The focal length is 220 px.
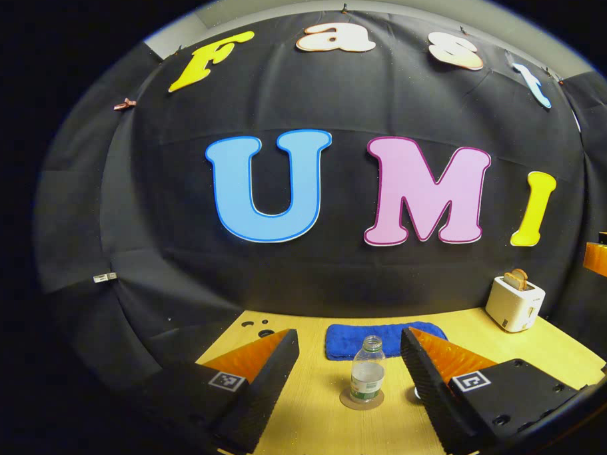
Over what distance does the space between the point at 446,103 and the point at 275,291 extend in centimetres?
80.0

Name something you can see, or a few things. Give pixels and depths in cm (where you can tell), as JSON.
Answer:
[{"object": "folded blue towel", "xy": [384, 337]}, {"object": "white toaster", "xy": [514, 302], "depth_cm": 38.2}, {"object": "clear water bottle", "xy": [368, 372]}, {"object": "round coaster", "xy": [368, 406]}]

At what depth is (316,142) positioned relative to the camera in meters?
0.48

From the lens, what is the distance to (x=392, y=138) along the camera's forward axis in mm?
452

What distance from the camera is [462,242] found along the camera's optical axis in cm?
48.7

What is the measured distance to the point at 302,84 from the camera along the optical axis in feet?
1.50

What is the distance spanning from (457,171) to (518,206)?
0.908 ft

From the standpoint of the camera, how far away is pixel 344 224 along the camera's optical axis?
0.53 metres

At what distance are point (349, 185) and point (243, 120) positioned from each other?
35.4cm

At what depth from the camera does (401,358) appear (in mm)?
420

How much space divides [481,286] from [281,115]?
0.87m

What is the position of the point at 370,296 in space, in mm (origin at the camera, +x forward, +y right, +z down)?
(597, 195, 237)

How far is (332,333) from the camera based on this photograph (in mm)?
567

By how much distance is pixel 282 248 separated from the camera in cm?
58.3

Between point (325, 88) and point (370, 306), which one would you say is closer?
point (325, 88)

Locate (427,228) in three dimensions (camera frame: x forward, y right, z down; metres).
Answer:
(0.494, 0.317, 0.002)

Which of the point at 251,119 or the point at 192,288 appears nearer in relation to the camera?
the point at 251,119
